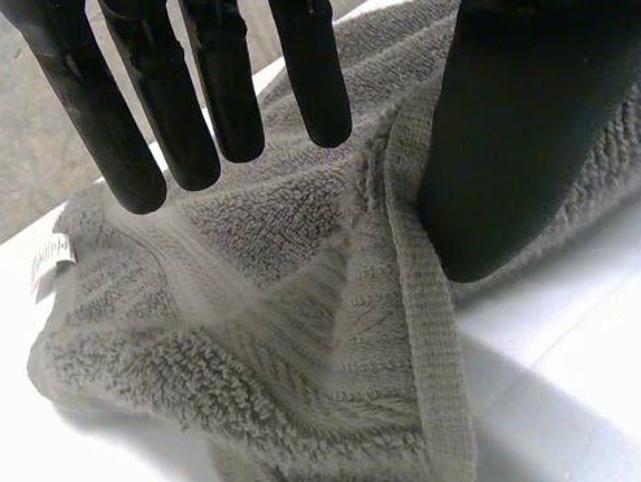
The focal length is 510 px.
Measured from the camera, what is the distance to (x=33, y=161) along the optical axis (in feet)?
1.770

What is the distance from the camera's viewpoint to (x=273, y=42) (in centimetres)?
63.0

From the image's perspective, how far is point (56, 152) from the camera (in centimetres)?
54.8

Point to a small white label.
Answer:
[51, 264]

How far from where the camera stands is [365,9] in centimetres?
64.4

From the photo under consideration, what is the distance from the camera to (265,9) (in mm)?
614

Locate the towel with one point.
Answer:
[306,346]
